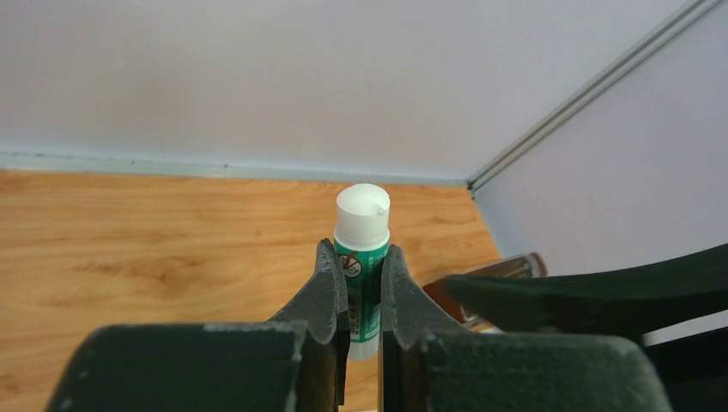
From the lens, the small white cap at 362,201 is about 12.2 cm away.
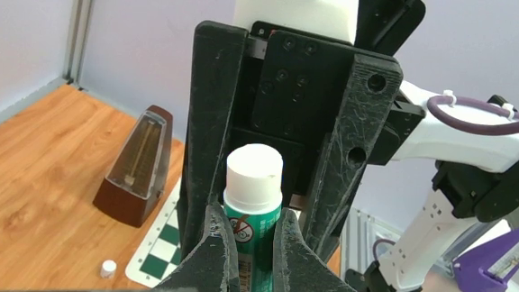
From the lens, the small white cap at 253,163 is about 11.9 cm away.
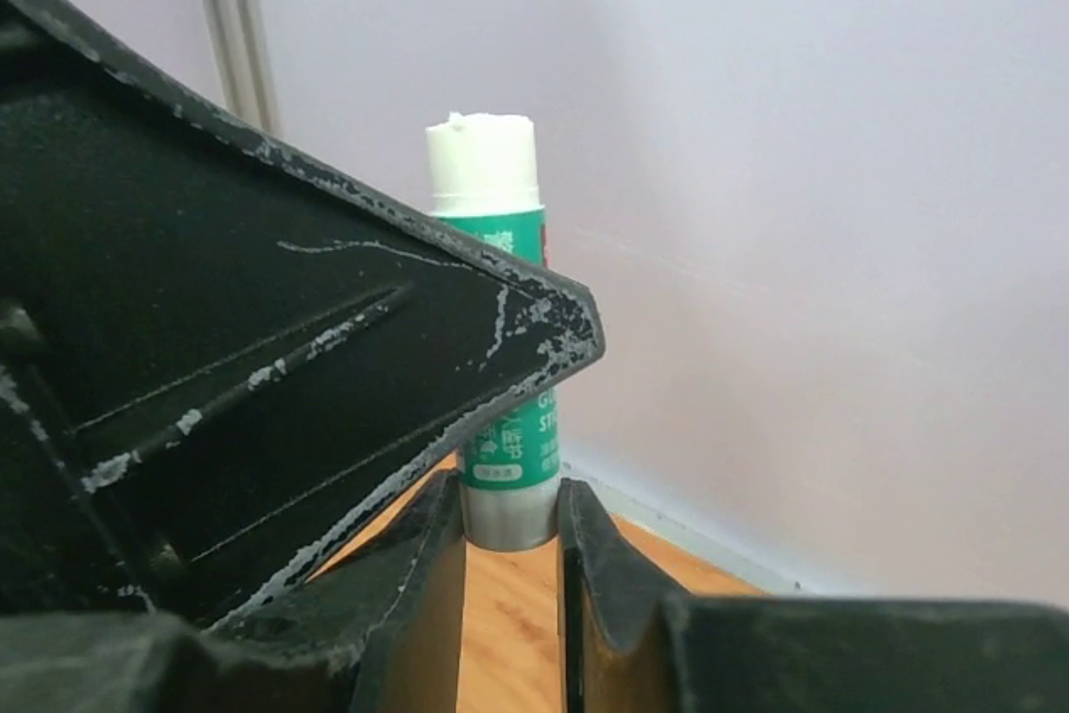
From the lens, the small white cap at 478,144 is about 11.1 cm away.
